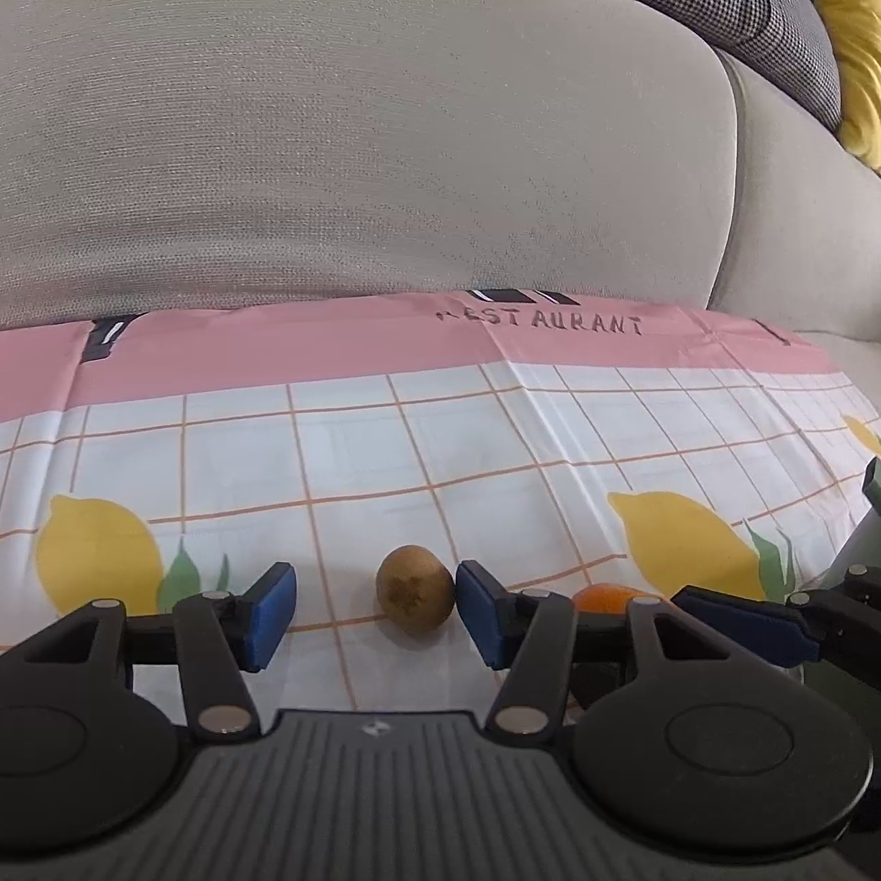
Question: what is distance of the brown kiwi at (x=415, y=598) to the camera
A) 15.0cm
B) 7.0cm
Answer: A)

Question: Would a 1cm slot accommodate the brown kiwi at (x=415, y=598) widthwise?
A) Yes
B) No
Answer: B)

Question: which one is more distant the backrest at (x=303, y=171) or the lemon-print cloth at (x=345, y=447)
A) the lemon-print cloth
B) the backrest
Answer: B)

